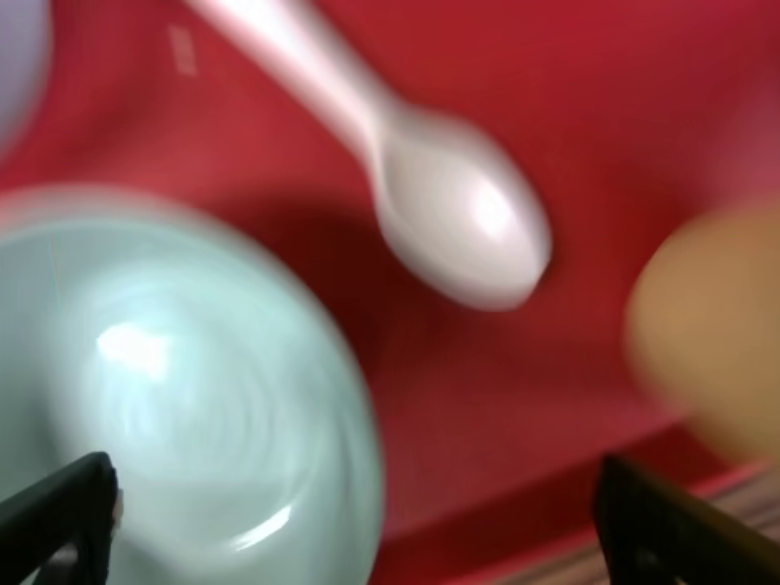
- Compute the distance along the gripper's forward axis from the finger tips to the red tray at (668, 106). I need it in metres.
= 0.082
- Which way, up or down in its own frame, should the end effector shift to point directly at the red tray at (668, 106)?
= up
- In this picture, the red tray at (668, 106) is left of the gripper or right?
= right
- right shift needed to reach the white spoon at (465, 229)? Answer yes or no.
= yes
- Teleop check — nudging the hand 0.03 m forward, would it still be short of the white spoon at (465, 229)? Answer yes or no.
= yes
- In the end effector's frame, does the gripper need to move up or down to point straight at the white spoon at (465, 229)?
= up
